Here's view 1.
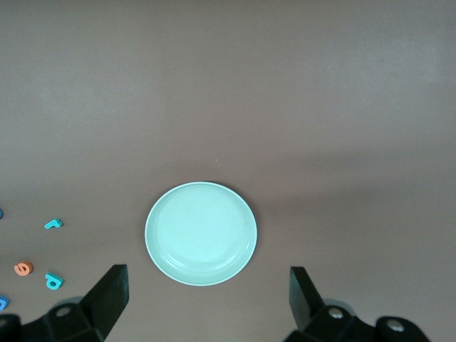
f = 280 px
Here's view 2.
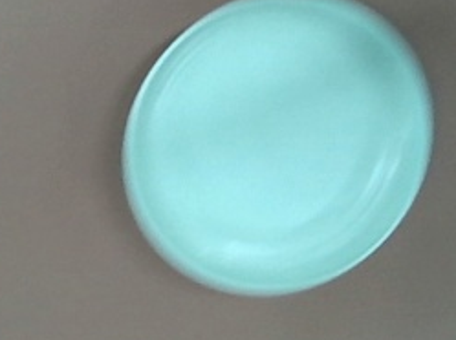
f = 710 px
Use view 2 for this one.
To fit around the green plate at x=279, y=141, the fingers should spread 20.6 cm.
